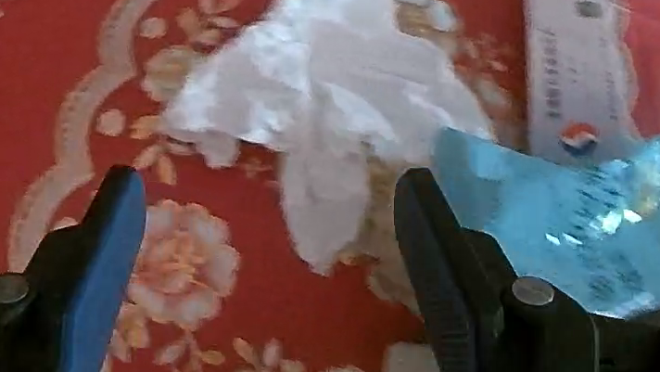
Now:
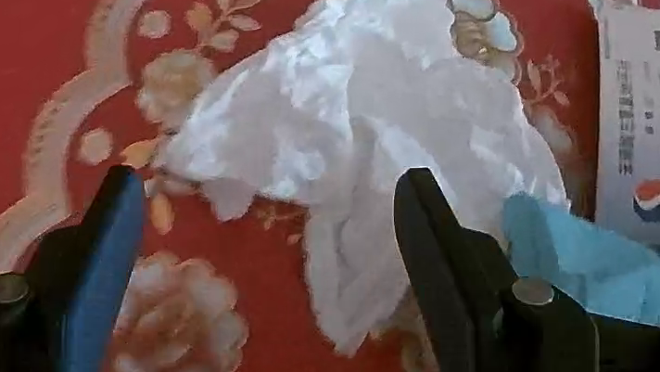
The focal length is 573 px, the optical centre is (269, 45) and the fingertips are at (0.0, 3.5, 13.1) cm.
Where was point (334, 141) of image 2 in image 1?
[296, 99]
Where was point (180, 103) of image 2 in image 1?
[175, 85]
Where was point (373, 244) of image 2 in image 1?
[335, 181]
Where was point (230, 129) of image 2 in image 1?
[216, 99]
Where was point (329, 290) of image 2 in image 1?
[303, 220]
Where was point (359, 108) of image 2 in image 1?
[316, 77]
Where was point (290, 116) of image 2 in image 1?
[260, 83]
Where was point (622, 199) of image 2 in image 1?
[549, 138]
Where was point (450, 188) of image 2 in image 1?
[393, 134]
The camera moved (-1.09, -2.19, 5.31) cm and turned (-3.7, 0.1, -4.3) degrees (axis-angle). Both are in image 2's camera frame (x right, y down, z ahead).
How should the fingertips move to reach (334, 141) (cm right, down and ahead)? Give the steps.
In image 1: (296, 99)
Lens distortion: small
Without the rotation = (296, 99) rotated by (3.7, -0.1, 4.3) degrees = (292, 64)
Shift in y = 64 − 141 = -77 px
Pixels from centre = 64 − 45 = 19 px
Depth = (focal length × move down − pixels from centre × move ahead) ÷ shift = (573 × (-2.19) − 19 × 5.31) ÷ (-77) = (-1254.87 − 100.89) ÷ (-77) = -1355.76 ÷ (-77) = 17.6 cm
Right of the camera = (x − centre x) × depth ÷ focal length = (334 − 269) × 17.6 ÷ 573 = 2.0 cm
Down from the camera = (y − centre y) × depth ÷ focal length = (141 − 45) × 17.6 ÷ 573 = 2.9 cm
Offset = (right, down, depth) − fingertips = (2.0, 2.9, 17.6) − (0.0, 3.5, 13.1) = (2.0, -0.6, 4.5) cm
Is that point where the fingertips would close? no
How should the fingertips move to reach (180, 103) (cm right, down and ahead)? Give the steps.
In image 1: (175, 85)
Lens distortion: small
Without the rotation = (175, 85) rotated by (3.7, -0.1, 4.3) degrees = (173, 41)
Shift in y = 41 − 103 = -62 px
Pixels from centre = 41 − 45 = -4 px
Depth = (focal length × move down − pixels from centre × move ahead) ÷ shift = (573 × (-2.19) − (-4) × 5.31) ÷ (-62) = (-1254.87 − (-21.24)) ÷ (-62) = -1233.63 ÷ (-62) = 19.9 cm
Right of the camera = (x − centre x) × depth ÷ focal length = (180 − 269) × 19.9 ÷ 573 = -3.1 cm
Down from the camera = (y − centre y) × depth ÷ focal length = (103 − 45) × 19.9 ÷ 573 = 2.0 cm
Offset = (right, down, depth) − fingertips = (-3.1, 2.0, 19.9) − (0.0, 3.5, 13.1) = (-3.1, -1.5, 6.8) cm
Is that point where the fingertips would close? no
